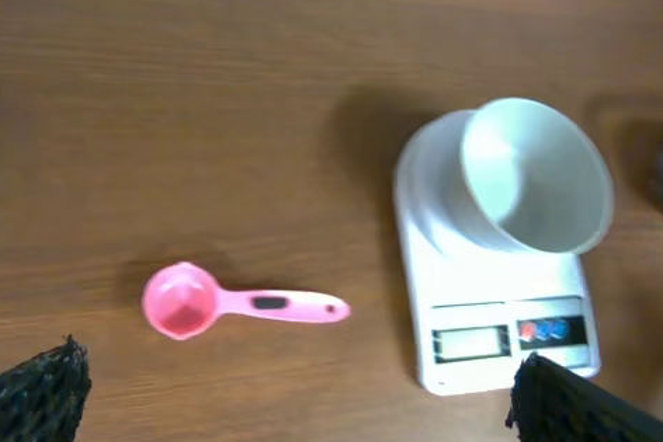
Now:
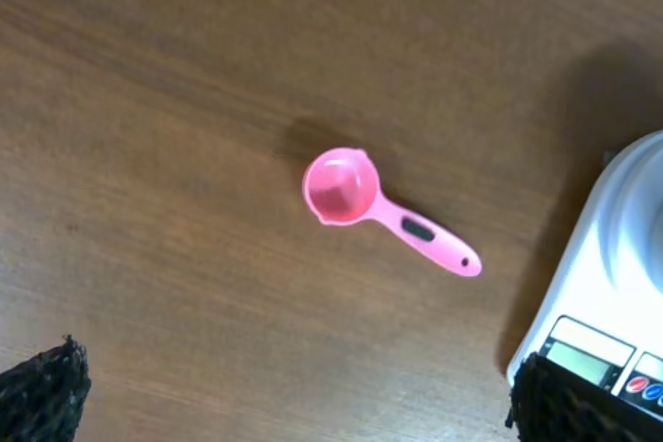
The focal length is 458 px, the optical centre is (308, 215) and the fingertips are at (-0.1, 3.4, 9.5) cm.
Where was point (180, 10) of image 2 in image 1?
out of view
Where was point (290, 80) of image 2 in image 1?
[99, 237]
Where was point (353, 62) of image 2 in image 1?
[149, 198]
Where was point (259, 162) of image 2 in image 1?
[101, 317]
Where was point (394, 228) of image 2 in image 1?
[250, 311]
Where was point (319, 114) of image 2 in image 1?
[139, 251]
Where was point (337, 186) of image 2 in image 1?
[184, 302]
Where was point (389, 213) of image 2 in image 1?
[239, 301]
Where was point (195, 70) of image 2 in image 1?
[7, 268]
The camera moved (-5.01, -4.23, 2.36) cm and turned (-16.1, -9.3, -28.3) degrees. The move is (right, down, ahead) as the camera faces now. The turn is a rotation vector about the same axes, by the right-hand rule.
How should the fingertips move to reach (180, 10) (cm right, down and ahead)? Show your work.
Same point in image 1: out of view, so can't triangulate
Depth by eye ~ 27.5 cm
Right of the camera = (x - centre x) * depth / focal length = (180 - 308) * 27.5 / 458 = -7.7 cm
Down from the camera = (y - centre y) * depth / focal length = (10 - 215) * 27.5 / 458 = -12.3 cm
Offset = (right, down, depth) - fingertips = (-7.7, -12.3, 27.5) - (-0.1, 3.4, 9.5) = (-7.6, -15.7, 18.0) cm
If I closed now, would that point be between the fingertips? no
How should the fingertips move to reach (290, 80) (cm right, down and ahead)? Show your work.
Same point in image 1: (99, 237)
Lens distortion: small
With the camera's turn undone = (99, 237) rotated by (16.1, 9.3, 28.3) degrees = (218, 29)
Disparity in x = 218 - 290 = -72 px
Pixels from centre = 218 - 308 = -90 px
Depth = (focal length * move right - pixels from centre * move ahead) / disparity = (458 * (-5.01) - (-90) * 2.36) / (-72) = (-2294.58 - (-212.4)) / (-72) = -2082.18 / (-72) = 28.9 cm
Right of the camera = (x - centre x) * depth / focal length = (290 - 308) * 28.9 / 458 = -1.1 cm
Down from the camera = (y - centre y) * depth / focal length = (80 - 215) * 28.9 / 458 = -8.5 cm
Offset = (right, down, depth) - fingertips = (-1.1, -8.5, 28.9) - (-0.1, 3.4, 9.5) = (-1.0, -11.9, 19.4) cm
If I closed now, would that point be between the fingertips? no
